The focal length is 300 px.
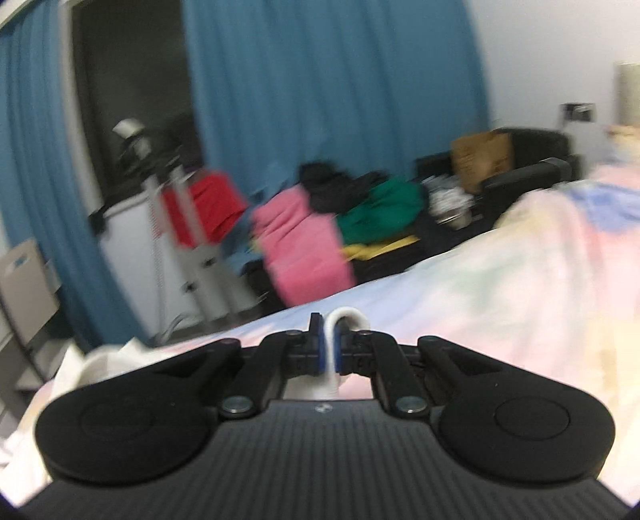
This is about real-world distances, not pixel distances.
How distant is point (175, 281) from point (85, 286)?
2.022ft

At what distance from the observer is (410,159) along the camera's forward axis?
4.563ft

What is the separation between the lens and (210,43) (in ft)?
3.678

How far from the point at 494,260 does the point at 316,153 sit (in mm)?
1097

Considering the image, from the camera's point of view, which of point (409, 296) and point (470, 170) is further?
point (470, 170)

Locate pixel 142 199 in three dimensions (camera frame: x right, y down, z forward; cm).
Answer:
(-98.3, -27.6, 136.4)

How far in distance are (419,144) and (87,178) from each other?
1.903m

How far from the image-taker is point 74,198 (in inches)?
47.40

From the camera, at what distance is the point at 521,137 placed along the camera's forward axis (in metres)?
1.122

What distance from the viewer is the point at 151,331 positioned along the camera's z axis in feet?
5.328

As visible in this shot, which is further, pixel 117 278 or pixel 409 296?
pixel 117 278

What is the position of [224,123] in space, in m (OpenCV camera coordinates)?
(-0.490, -0.620, 1.286)

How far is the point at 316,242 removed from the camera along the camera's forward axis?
1.089m

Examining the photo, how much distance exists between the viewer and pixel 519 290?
39.0 centimetres

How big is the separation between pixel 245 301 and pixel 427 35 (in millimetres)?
1595

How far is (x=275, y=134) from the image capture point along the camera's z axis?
132.8 centimetres

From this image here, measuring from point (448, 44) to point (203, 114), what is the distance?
1.283m

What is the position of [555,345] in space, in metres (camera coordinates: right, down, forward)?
(0.302, 0.123, 0.288)

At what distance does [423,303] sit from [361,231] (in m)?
0.630

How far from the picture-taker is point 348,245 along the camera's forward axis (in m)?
1.059

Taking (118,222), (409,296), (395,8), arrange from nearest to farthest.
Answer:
(409,296)
(395,8)
(118,222)

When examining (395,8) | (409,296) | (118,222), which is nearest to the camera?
(409,296)

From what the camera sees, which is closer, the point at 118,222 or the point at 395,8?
the point at 395,8
